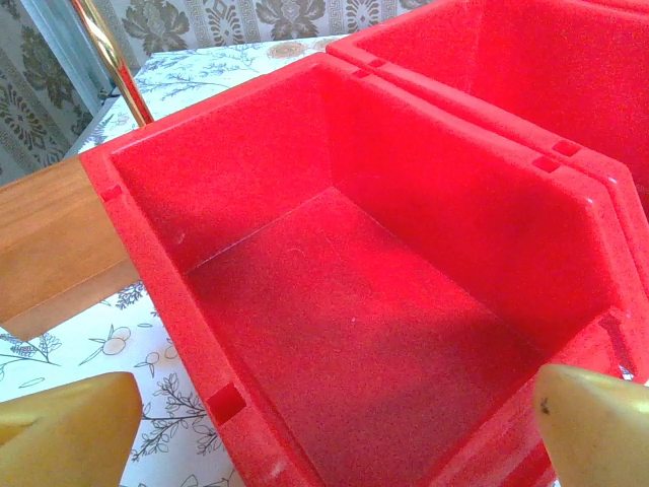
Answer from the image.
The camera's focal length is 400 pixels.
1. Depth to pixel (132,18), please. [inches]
Roughly 16 in from the viewpoint.
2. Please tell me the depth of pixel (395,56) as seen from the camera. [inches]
8 in, roughly.
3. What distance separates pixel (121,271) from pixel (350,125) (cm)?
Roughly 14 cm in a straight line.
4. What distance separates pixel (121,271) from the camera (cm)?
Somewhere near 20 cm.
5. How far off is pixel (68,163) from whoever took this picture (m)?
Looks like 0.26 m.
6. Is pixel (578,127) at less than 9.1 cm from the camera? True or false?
False.
